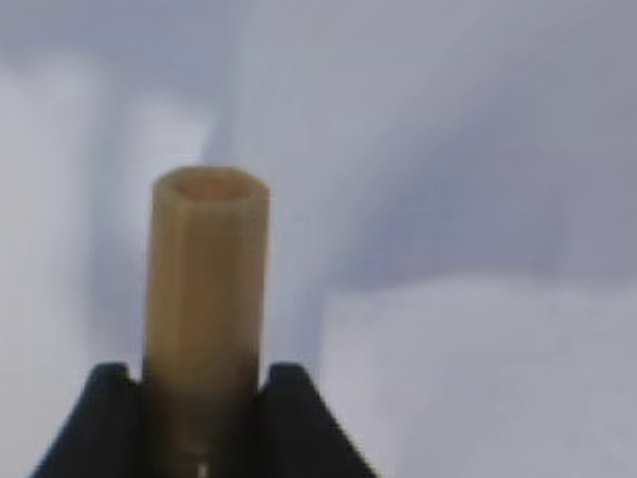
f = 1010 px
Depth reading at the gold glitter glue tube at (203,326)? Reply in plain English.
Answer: About 10.5cm from the camera.
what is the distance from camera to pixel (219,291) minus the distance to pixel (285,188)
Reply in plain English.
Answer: -4.2cm, approximately.
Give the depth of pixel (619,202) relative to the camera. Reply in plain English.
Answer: Roughly 14.1cm.
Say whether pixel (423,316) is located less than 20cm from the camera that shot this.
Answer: Yes.
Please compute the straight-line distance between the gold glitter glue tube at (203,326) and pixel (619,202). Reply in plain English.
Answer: They're about 6.5cm apart.
